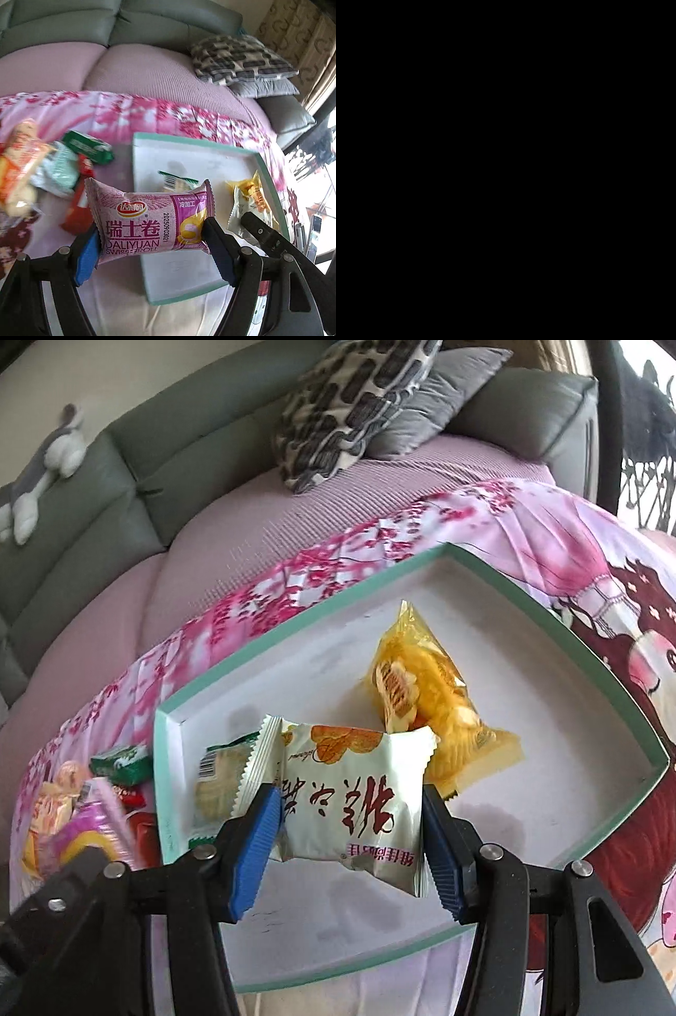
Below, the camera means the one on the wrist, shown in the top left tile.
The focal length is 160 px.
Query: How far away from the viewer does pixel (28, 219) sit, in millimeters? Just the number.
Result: 138
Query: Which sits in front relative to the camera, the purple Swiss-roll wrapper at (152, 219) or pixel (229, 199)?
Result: purple Swiss-roll wrapper at (152, 219)
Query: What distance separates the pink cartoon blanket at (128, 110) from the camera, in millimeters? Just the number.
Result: 299
